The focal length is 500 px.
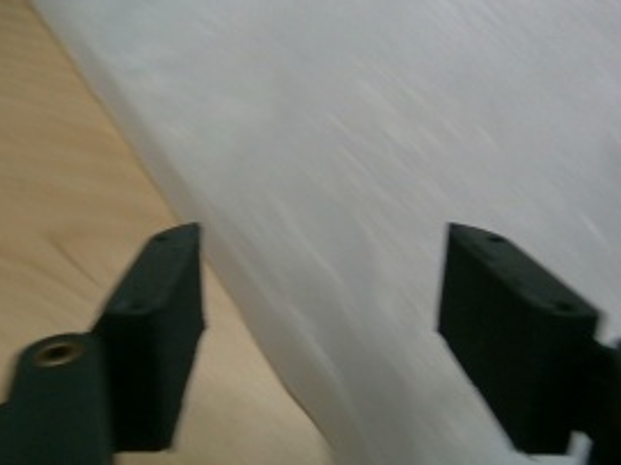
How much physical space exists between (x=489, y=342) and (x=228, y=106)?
0.142 metres

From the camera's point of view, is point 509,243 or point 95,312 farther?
point 95,312

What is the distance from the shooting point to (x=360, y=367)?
13.1 centimetres

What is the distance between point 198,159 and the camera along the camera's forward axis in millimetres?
176

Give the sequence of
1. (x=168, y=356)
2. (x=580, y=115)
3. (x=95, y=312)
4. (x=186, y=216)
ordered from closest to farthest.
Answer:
1. (x=168, y=356)
2. (x=95, y=312)
3. (x=186, y=216)
4. (x=580, y=115)

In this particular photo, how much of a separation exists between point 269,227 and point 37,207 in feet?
0.256

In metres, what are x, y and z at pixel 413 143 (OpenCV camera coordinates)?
(0.037, -0.032, 0.182)

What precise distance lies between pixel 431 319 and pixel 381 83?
0.336ft

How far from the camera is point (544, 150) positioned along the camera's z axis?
0.180 m

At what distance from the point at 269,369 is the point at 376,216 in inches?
2.42

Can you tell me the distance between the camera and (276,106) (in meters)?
0.193

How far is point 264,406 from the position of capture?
0.124m

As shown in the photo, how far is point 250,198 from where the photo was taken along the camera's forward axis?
0.166 metres

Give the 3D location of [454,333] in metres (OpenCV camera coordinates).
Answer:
(0.027, 0.019, 0.094)

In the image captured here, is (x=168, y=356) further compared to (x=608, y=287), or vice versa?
(x=608, y=287)

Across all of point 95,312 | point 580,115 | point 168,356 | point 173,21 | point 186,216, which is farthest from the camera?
point 173,21

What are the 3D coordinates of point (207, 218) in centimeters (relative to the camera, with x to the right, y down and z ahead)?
(-3.4, -0.4, 16.0)

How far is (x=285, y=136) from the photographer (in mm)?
183

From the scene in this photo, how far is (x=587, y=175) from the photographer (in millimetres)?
174

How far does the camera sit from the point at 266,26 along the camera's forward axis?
223 millimetres

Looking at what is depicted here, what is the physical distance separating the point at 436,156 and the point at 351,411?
0.311 ft

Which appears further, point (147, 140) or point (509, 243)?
point (147, 140)

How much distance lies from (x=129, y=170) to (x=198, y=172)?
0.080 feet
